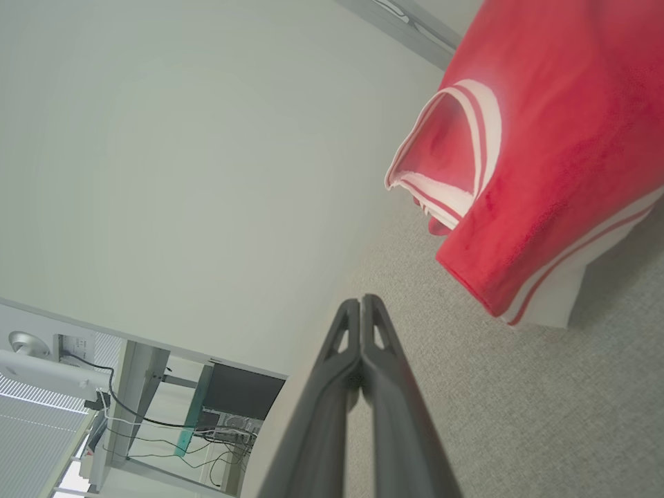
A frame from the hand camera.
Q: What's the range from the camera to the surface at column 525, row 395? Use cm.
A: 15.9 cm
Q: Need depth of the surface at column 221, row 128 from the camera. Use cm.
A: 74.3 cm
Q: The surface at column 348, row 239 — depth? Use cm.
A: 86.6 cm
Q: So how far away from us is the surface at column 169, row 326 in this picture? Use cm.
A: 97.8 cm
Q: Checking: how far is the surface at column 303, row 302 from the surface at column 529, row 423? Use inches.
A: 32.5 in
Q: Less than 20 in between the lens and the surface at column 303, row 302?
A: No
